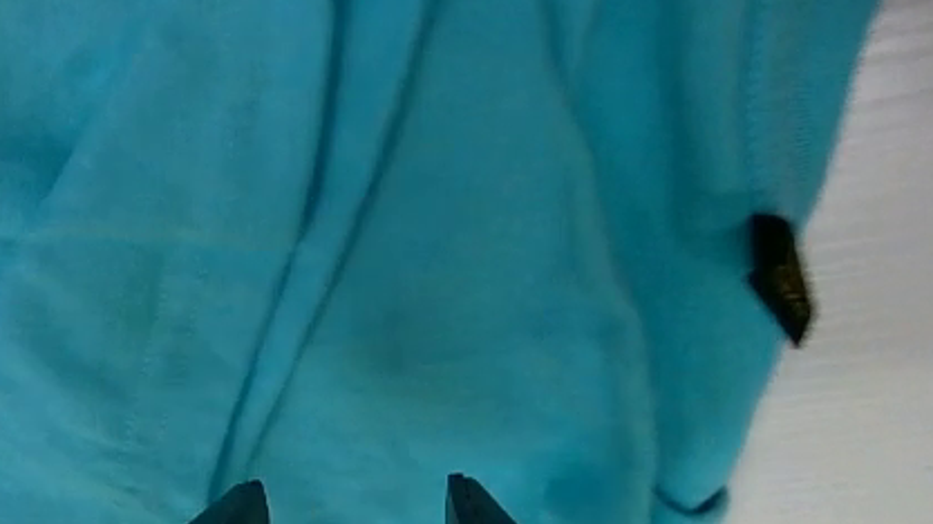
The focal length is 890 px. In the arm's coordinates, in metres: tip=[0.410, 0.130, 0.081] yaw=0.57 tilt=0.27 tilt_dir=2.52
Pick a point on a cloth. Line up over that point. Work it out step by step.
Cloth: pixel (117, 175)
Spot straight below the gripper: (381, 362)
Gap right in the picture ≈ -0.048 m
Gap up in the picture ≈ 0.040 m
Picture right, in the arm's axes = (cos(yaw), sin(yaw)) = (cos(0.57), sin(0.57)) = (0.842, 0.540)
Picture up, in the arm's axes = (-sin(yaw), cos(yaw)) = (-0.540, 0.842)
Move = gap right * picture right + gap up * picture up = -0.048 * (0.842, 0.540) + 0.040 * (-0.540, 0.842) = (-0.062, 0.008) m
Target = tip + move = (0.410, 0.130) + (-0.062, 0.008) = (0.348, 0.138) m
Length of the move = sqrt((-0.062)^2 + 0.008^2) = 0.063 m
Already lined up (within 0.02 m)? 0.063 >= 0.02, so no
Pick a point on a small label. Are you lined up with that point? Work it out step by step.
Small label: pixel (777, 281)
Spot straight below the gripper: (381, 362)
Gap right in the picture ≈ 0.069 m
Gap up in the picture ≈ 0.030 m
Picture right, in the arm's axes = (cos(yaw), sin(yaw)) = (cos(0.57), sin(0.57)) = (0.842, 0.540)
Picture up, in the arm's axes = (-sin(yaw), cos(yaw)) = (-0.540, 0.842)
Move = gap right * picture right + gap up * picture up = 0.069 * (0.842, 0.540) + 0.030 * (-0.540, 0.842) = (0.042, 0.063) m
Target = tip + move = (0.410, 0.130) + (0.042, 0.063) = (0.452, 0.193) m
Length of the move = sqrt(0.042^2 + 0.063^2) = 0.076 m
Lined up (within 0.02 m)? 0.076 >= 0.02, so no
